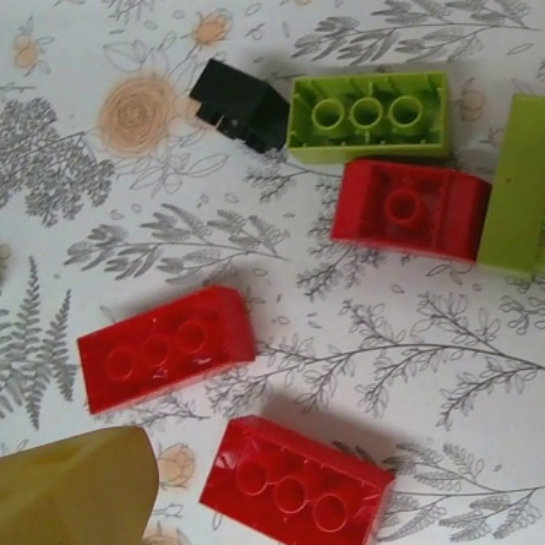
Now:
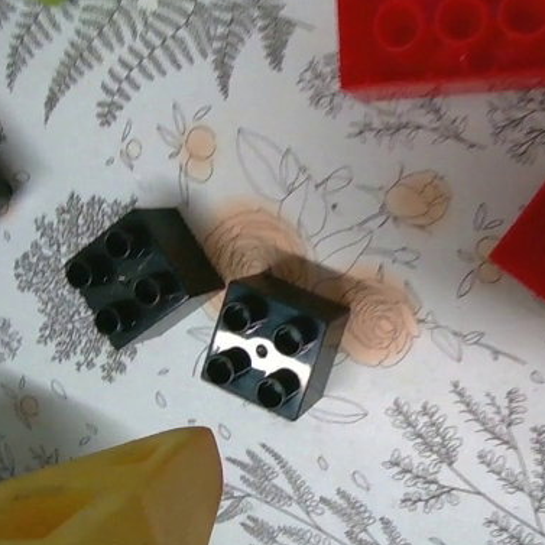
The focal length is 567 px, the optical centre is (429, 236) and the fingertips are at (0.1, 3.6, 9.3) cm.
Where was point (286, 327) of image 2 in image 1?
out of view
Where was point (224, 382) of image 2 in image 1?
out of view
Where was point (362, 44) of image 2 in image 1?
[99, 381]
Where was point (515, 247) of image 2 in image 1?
[216, 491]
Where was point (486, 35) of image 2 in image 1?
[172, 356]
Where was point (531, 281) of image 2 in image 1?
[229, 510]
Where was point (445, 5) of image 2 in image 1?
[146, 343]
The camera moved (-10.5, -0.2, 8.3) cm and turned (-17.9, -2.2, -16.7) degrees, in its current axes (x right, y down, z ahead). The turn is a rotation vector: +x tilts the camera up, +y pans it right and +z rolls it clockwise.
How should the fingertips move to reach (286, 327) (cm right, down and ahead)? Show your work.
In image 1: out of view, so can't triangulate
Depth ≈ 15.2 cm
Right of the camera = (x − centre x) × depth ÷ focal length = (286 − 429) × 15.2 ÷ 567 = -3.8 cm
Down from the camera = (y − centre y) × depth ÷ focal length = (327 − 236) × 15.2 ÷ 567 = 2.4 cm
Offset = (right, down, depth) − fingertips = (-3.8, 2.4, 15.2) − (0.1, 3.6, 9.3) = (-3.9, -1.2, 5.9) cm
Is that point where the fingertips would close? no
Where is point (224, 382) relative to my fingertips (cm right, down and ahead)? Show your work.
In image 1: out of view, so can't triangulate
Depth ≈ 15.6 cm
Right of the camera = (x − centre x) × depth ÷ focal length = (224 − 429) × 15.6 ÷ 567 = -5.6 cm
Down from the camera = (y − centre y) × depth ÷ focal length = (382 − 236) × 15.6 ÷ 567 = 4.0 cm
Offset = (right, down, depth) − fingertips = (-5.6, 4.0, 15.6) − (0.1, 3.6, 9.3) = (-5.7, 0.4, 6.3) cm
Is that point where the fingertips would close? no
